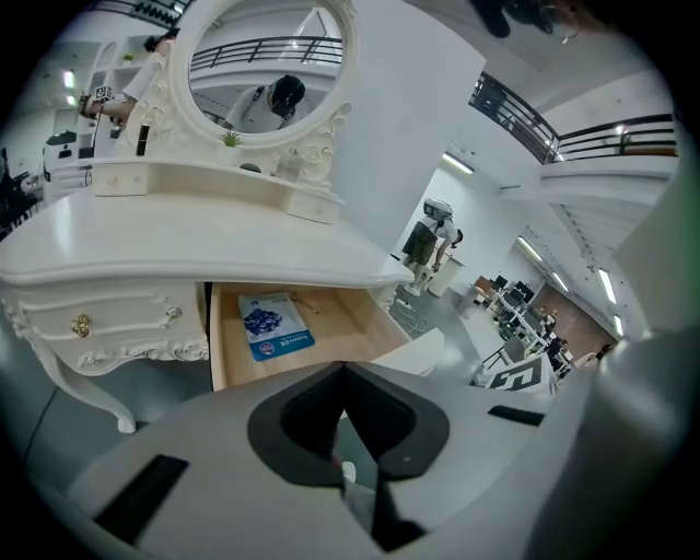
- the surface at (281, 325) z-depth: 29.5cm
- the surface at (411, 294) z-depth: 248.2cm
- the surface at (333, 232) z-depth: 48.4cm
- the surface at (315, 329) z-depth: 32.9cm
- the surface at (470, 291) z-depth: 326.6cm
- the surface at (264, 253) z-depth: 23.5cm
